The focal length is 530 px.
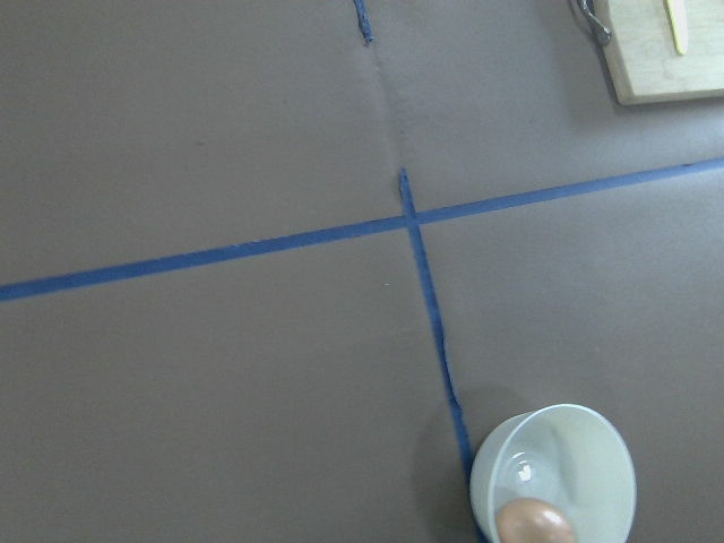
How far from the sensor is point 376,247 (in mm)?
394

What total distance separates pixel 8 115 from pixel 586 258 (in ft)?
1.448

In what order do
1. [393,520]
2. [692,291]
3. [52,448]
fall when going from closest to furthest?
[52,448]
[393,520]
[692,291]

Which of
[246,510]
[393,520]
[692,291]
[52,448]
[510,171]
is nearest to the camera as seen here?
[52,448]

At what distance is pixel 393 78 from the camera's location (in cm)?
42.3

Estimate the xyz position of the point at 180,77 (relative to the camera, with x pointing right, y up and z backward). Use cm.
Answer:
(-12.8, 13.9, -37.1)

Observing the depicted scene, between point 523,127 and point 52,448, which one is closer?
point 52,448

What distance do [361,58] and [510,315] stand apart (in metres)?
0.236

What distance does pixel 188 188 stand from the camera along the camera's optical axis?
1.177 ft

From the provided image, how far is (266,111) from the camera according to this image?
0.386 metres

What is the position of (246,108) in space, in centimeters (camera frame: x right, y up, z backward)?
(-8.4, 12.1, -38.2)

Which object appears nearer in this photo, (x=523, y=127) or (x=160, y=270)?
(x=160, y=270)

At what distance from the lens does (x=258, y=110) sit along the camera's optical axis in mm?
384

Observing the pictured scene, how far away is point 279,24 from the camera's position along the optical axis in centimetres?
40.2

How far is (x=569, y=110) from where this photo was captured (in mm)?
472

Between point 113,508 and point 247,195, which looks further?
point 247,195

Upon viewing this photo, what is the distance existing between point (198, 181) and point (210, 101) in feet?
0.200

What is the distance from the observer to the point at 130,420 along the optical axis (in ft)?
1.061

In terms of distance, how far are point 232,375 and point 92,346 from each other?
87 millimetres

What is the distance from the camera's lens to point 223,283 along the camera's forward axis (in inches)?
13.96

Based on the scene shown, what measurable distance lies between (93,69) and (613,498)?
48.0 cm

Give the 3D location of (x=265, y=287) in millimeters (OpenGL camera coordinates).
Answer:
(-67, -9, -363)

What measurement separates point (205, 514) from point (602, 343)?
0.333 metres
